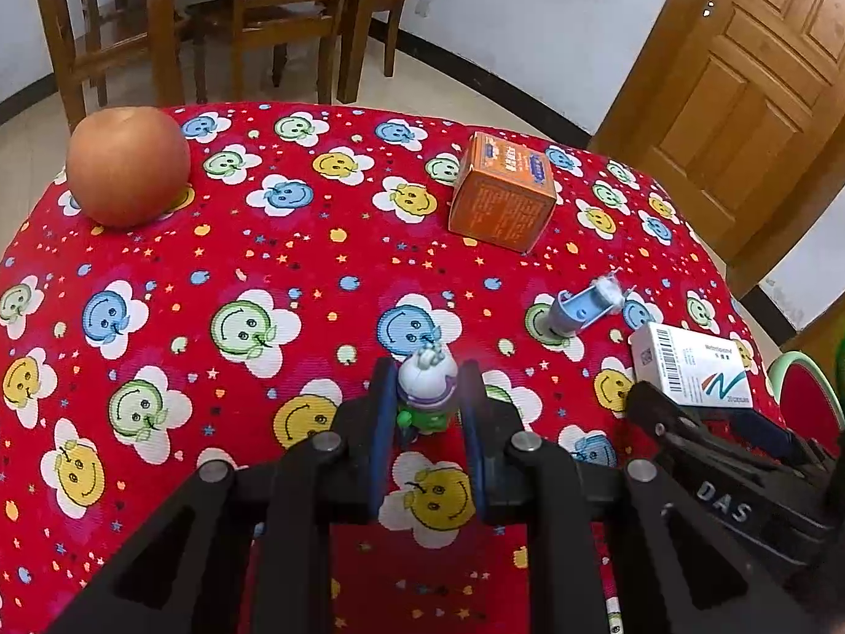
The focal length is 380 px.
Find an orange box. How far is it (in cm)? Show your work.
Pixel: (503, 203)
Edges: (457, 179), (553, 208)
Apparent span = sqrt((553 - 457)^2 + (208 - 179)^2) = 100 px
Real span ≈ 5.2 cm
Depth = focal length * real span / apparent span = 380 * 5.2 / 100 = 19.8 cm
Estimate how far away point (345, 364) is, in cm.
14.7
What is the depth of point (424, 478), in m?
0.12
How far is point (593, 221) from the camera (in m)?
0.26
